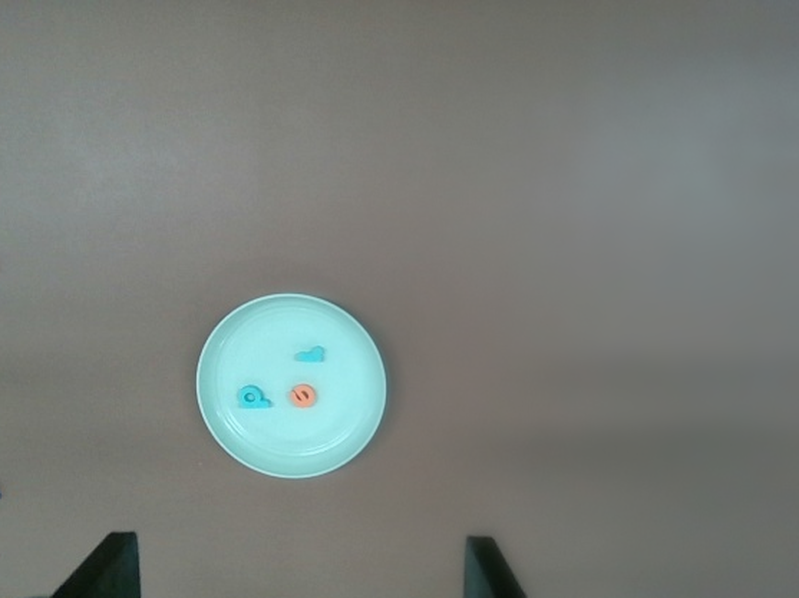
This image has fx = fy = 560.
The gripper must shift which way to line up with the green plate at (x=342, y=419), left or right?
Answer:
The answer is right.
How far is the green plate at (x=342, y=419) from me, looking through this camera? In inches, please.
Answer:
23.5 inches or so.
